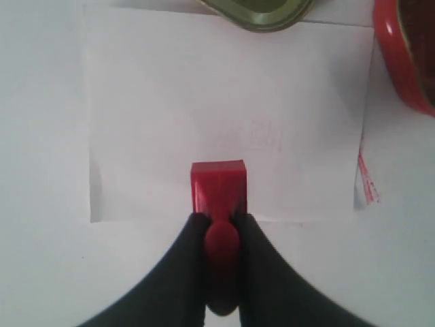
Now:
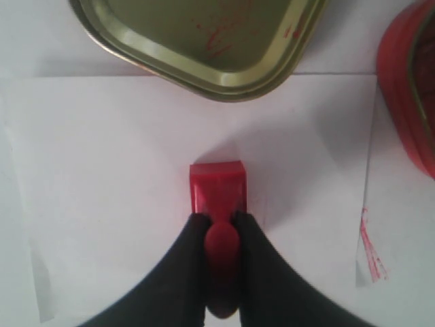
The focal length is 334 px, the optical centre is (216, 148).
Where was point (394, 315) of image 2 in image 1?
[387, 238]
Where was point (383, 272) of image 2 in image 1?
[375, 195]
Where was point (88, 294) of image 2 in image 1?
[132, 200]
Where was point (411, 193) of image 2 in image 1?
[398, 127]
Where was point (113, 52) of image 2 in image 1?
out of view
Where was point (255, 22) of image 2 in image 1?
out of view
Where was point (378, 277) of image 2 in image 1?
[371, 200]
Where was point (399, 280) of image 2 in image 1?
[390, 205]
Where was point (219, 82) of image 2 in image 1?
[252, 21]
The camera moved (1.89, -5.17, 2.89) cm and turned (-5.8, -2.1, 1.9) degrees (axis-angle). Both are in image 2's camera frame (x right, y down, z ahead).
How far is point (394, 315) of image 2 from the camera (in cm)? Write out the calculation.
In image 1: (387, 238)
Lens distortion: small
With the camera's turn undone = (387, 238) rotated by (5.8, 2.1, -1.9) degrees = (401, 198)
Shift in y = 198 - 315 = -117 px
Pixels from centre = 198 - 148 = 50 px
Depth = (focal length * move down - pixels from centre * move ahead) / shift = (334 * (-5.17) - 50 * 2.89) / (-117) = (-1726.78 - 144.5) / (-117) = -1871.28 / (-117) = 16.0 cm
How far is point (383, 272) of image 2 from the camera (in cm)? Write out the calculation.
In image 1: (375, 195)
Lens distortion: small
With the camera's turn undone = (375, 195) rotated by (5.8, 2.1, -1.9) degrees = (390, 156)
Shift in y = 156 - 272 = -116 px
Pixels from centre = 156 - 148 = 8 px
Depth = (focal length * move down - pixels from centre * move ahead) / shift = (334 * (-5.17) - 8 * 2.89) / (-116) = (-1726.78 - 23.12) / (-116) = -1749.9 / (-116) = 15.1 cm
